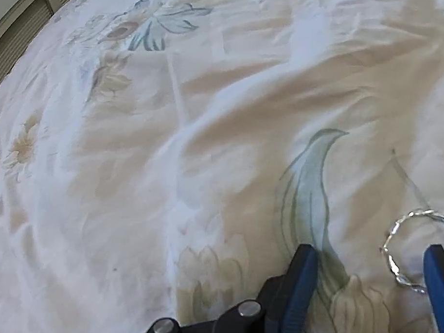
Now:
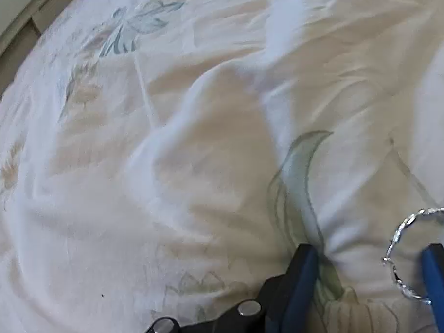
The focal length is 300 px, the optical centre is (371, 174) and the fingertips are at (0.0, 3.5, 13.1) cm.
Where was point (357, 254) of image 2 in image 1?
[359, 243]
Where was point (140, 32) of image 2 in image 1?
[170, 31]
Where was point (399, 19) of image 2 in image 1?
[408, 49]
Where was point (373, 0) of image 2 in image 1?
[387, 32]
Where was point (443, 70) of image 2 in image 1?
[441, 100]
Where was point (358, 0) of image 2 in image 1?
[374, 31]
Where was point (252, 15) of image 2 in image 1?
[276, 31]
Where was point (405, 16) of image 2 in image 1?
[414, 47]
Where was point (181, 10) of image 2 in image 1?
[210, 17]
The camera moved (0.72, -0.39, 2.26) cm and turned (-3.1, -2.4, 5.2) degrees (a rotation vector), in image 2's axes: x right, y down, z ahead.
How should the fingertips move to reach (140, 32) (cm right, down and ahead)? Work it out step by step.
Match in image 1: (170, 31)
Lens distortion: too large to triangulate
Depth ≈ 14.7 cm
Right of the camera ≈ -16.4 cm
Down from the camera ≈ -10.1 cm
From the fingertips = (right, down, depth) - fingertips = (-16.4, -10.1, 14.7) - (0.0, 3.5, 13.1) = (-16.4, -13.6, 1.6) cm
Would closing now pinch that exact spot? no
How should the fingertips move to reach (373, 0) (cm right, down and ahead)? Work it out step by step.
Match in image 1: (387, 32)
Lens distortion: large, but it mostly cancels out here
With the camera's turn undone = (387, 32) rotated by (3.1, 2.4, -5.2) degrees = (386, 10)
Disparity in x = 386 - 373 = 13 px
Pixels from centre = 386 - 371 = 15 px
Depth = (focal length * move right - pixels from centre * move ahead) / disparity = (300 * 0.72 - 15 * 2.26) / 13 = (216 - 33.9) / 13 = 182.1 / 13 = 14.0 cm
Right of the camera ≈ 0.1 cm
Down from the camera ≈ -9.2 cm
From the fingertips = (right, down, depth) - fingertips = (0.1, -9.2, 14.0) - (0.0, 3.5, 13.1) = (0.1, -12.7, 0.9) cm
Would closing now pinch that exact spot? no
